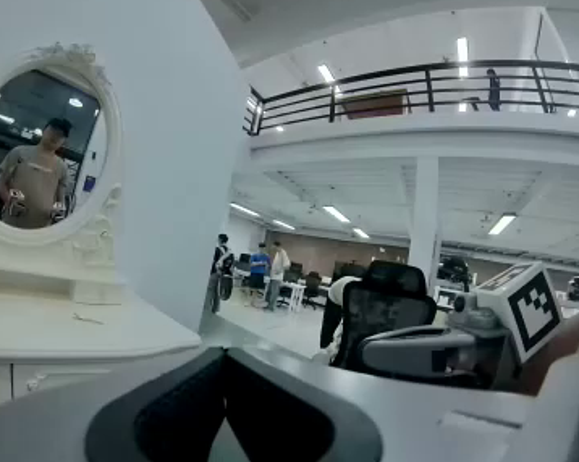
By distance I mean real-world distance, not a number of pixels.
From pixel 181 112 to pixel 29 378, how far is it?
3.740 feet

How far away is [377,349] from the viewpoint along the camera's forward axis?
211 millimetres

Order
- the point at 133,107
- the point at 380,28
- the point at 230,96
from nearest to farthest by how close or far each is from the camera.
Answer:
1. the point at 133,107
2. the point at 230,96
3. the point at 380,28

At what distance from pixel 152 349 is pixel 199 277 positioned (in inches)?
26.65

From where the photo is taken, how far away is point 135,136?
0.795m

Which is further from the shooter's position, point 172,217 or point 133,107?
point 172,217

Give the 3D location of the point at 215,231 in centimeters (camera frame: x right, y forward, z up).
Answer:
(-39.7, 128.4, -0.4)

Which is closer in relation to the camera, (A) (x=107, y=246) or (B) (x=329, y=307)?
(A) (x=107, y=246)

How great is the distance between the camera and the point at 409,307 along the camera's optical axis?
127.7cm

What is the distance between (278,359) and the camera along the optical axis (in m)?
0.095

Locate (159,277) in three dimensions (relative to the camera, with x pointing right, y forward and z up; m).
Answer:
(-0.578, 0.981, -0.214)

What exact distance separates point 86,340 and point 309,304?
5.959 meters

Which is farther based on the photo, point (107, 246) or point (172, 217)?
point (172, 217)

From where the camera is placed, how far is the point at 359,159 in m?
3.222

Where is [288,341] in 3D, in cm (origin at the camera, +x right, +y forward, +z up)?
(3.8, 367.1, -172.4)

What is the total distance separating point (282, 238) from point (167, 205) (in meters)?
4.328

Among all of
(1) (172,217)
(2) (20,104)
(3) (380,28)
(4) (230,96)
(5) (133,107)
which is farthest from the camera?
(3) (380,28)

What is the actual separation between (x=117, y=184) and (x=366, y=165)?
3.222 metres

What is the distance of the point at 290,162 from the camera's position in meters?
3.546

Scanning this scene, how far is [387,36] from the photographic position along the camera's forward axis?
3294 mm

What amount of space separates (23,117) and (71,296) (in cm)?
63.9

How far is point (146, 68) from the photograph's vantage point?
0.786 m

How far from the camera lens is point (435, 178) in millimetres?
2512
